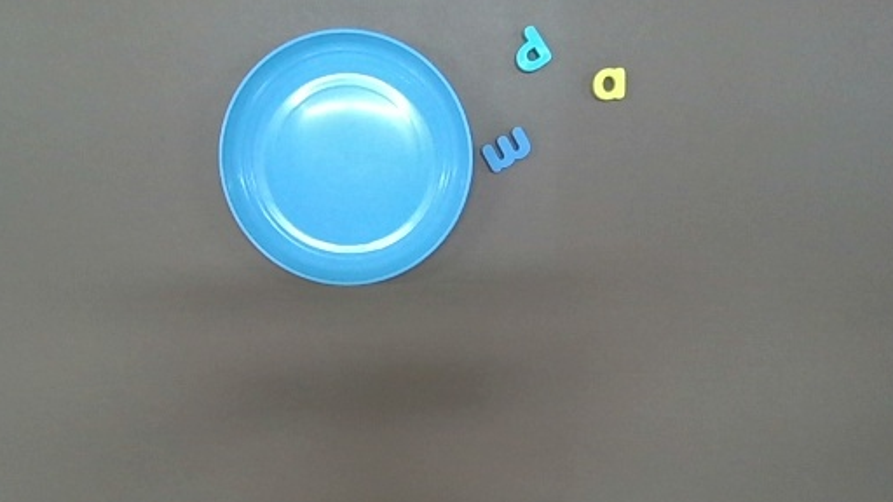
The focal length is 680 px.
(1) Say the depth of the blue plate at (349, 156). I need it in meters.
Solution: 0.546 m
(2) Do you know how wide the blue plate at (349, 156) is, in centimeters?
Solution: 20.0 cm
